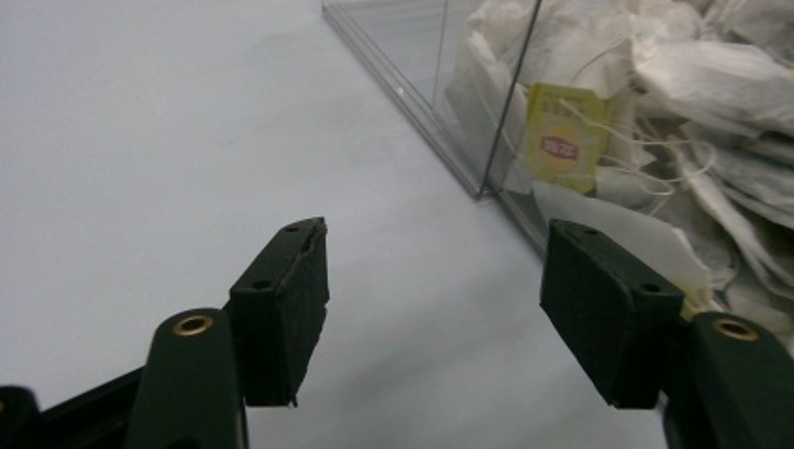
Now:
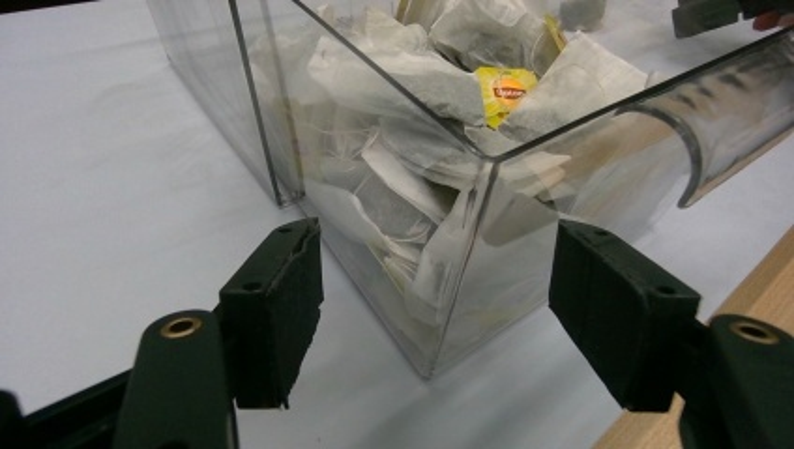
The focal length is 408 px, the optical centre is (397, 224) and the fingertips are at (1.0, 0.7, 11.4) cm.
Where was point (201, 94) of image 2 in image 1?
[366, 53]
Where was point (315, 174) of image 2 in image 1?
[579, 183]
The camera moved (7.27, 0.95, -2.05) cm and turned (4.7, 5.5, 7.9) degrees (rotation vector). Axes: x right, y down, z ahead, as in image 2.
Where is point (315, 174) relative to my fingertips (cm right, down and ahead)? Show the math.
Same point in image 1: (579, 183)
Lens distortion: small
Without the rotation = (579, 183) rotated by (-4.7, -5.5, -7.9) degrees = (528, 196)
Shift in x = 528 − 315 = 213 px
Pixels from centre = 528 − 397 = 131 px
Depth = (focal length × move right − pixels from centre × move ahead) ÷ shift = (408 × 7.27 − 131 × (-2.05)) ÷ 213 = (2966.16 − (-268.55)) ÷ 213 = 3234.71 ÷ 213 = 15.2 cm
Right of the camera = (x − centre x) × depth ÷ focal length = (315 − 397) × 15.2 ÷ 408 = -3.1 cm
Down from the camera = (y − centre y) × depth ÷ focal length = (174 − 224) × 15.2 ÷ 408 = -1.9 cm
From the fingertips = (right, down, depth) − fingertips = (-3.1, -1.9, 15.2) − (1.0, 0.7, 11.4) = (-4.1, -2.6, 3.8) cm
Would closing now pinch that exact spot? no
